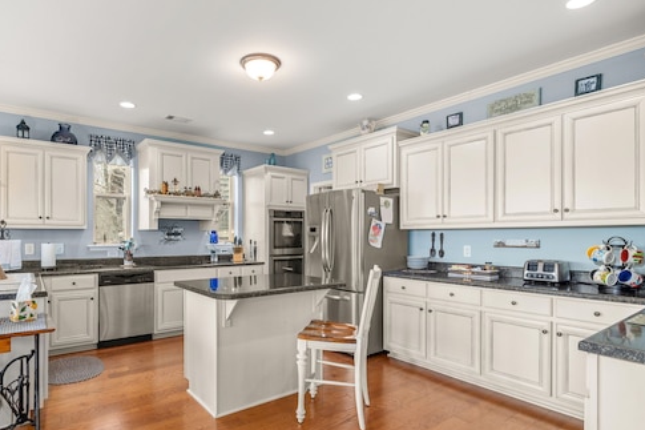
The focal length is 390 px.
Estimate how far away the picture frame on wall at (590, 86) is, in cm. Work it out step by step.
Edges: (574, 88), (602, 81)
Real size ≈ 23.0 cm
Size in the image = sqrt((602 - 574)^2 + (88 - 81)^2) = 29 px
Distance = focal length * real size / size in the image = 390 * 23.0 / 29 = 309.3 cm
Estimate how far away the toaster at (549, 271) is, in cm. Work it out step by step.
Edges: (523, 270), (570, 272)
Real size ≈ 38.2 cm
Size in the image = sqrt((570 - 523)^2 + (272 - 270)^2) = 47 px
Distance = focal length * real size / size in the image = 390 * 38.2 / 47 = 317.0 cm
